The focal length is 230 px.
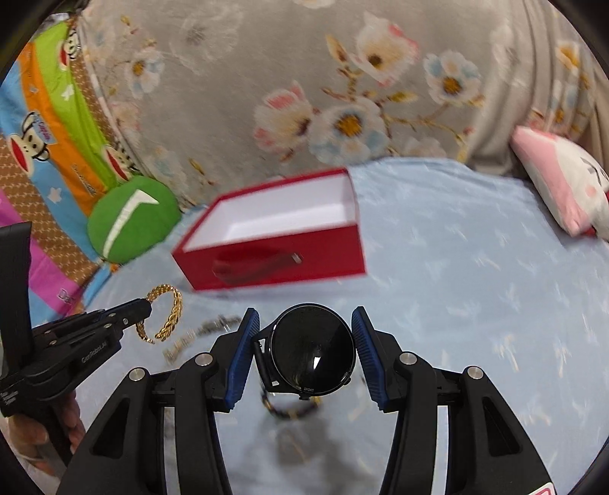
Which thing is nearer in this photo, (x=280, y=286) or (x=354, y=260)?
(x=354, y=260)

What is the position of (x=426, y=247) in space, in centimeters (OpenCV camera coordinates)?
(20.7, -1.4, 36.7)

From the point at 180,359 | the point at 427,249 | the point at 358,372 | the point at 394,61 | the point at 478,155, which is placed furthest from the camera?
the point at 478,155

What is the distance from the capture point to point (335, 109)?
51.1 cm

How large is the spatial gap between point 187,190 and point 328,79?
0.58 m

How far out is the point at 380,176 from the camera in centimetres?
54.8

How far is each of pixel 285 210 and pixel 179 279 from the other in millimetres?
299

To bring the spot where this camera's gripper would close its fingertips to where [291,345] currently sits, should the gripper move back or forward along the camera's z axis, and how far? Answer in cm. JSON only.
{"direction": "back", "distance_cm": 2.9}

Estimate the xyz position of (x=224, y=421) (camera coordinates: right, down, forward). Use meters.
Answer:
(-0.093, 0.189, 0.209)

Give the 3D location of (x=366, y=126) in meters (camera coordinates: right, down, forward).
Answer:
(0.158, -0.338, 0.539)

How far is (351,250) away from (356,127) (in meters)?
0.39

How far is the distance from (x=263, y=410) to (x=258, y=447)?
0.05m

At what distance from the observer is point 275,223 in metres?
0.55

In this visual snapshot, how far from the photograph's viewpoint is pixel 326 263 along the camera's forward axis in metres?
0.35

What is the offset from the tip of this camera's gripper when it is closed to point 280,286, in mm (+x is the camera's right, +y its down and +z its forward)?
(-43, 13, 249)

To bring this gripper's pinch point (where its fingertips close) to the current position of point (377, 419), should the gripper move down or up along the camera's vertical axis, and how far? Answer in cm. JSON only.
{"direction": "down", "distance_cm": 12.3}

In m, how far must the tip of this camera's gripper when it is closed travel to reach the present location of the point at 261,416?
0.17

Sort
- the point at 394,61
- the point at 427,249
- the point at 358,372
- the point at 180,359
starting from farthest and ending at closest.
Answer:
the point at 394,61, the point at 427,249, the point at 180,359, the point at 358,372

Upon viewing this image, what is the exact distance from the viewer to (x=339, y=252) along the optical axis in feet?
1.11

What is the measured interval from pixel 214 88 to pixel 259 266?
50.1 centimetres

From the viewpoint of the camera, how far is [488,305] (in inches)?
9.45

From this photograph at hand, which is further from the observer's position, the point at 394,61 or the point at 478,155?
the point at 478,155

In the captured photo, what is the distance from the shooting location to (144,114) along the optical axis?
51.0 cm

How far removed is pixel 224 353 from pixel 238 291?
0.32 metres

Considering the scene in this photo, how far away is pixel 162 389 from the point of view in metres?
0.06

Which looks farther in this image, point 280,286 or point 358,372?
point 280,286

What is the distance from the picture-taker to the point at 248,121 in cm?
54.7
